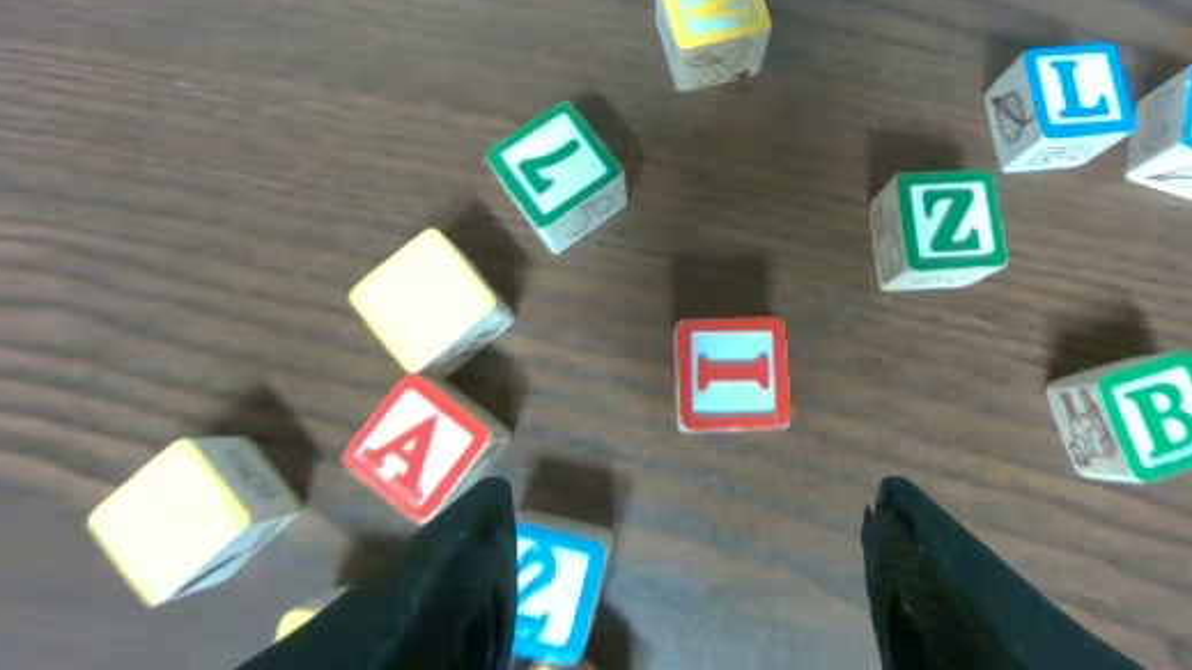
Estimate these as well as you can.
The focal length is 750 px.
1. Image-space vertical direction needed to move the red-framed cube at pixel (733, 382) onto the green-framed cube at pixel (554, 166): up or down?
up
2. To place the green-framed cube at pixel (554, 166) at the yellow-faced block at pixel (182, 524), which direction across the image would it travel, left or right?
left
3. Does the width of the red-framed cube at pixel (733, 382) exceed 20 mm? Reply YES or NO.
YES
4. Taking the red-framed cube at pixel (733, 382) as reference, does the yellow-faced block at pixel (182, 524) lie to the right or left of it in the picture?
left
